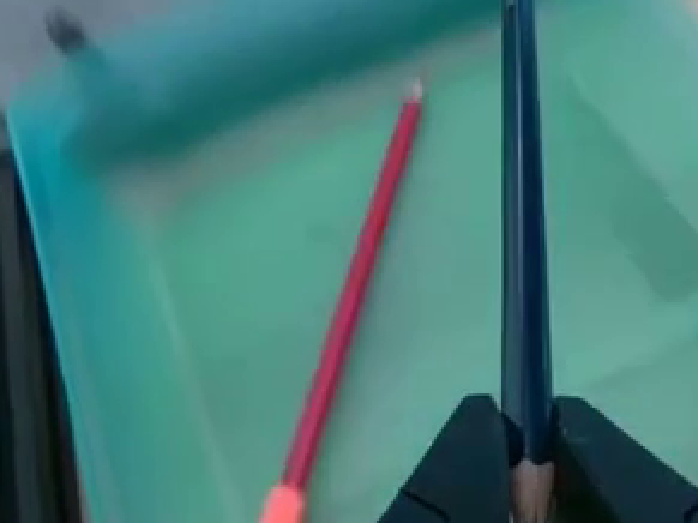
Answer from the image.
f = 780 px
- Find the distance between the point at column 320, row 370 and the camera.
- It's roughly 24.1 cm from the lens.
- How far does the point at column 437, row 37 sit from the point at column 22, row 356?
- That's roughly 19.0 cm.
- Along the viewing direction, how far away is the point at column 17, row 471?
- That's 25.0 cm.
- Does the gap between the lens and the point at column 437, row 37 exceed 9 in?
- yep
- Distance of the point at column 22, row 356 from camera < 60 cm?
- yep
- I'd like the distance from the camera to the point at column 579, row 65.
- Its depth is about 28.8 cm.
